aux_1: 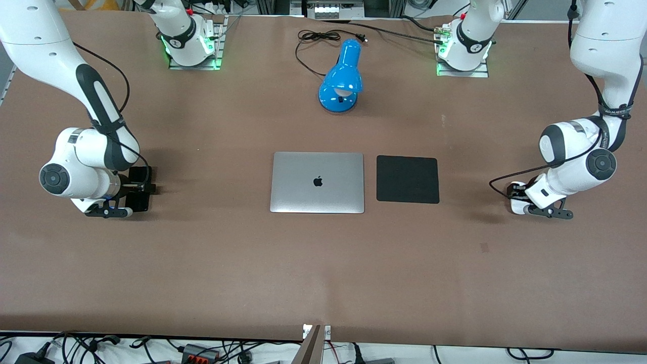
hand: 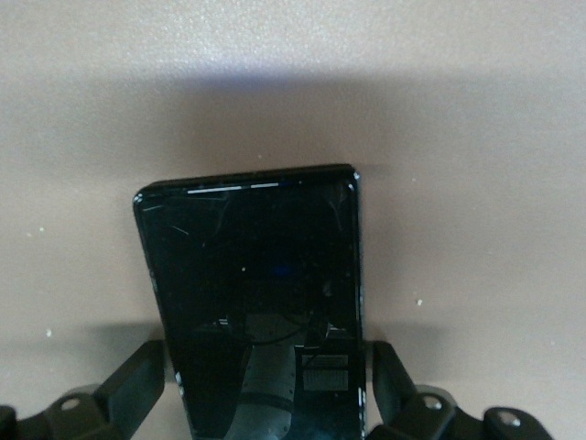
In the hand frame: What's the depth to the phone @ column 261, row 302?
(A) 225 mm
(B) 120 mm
(B) 120 mm

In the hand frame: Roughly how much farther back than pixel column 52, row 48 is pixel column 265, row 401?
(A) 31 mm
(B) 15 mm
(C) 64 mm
(A) 31 mm

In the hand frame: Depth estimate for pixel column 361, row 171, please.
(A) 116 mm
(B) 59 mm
(A) 116 mm

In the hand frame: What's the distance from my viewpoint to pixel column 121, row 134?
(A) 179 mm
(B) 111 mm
(B) 111 mm

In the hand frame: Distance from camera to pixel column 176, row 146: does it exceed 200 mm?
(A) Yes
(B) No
(B) No

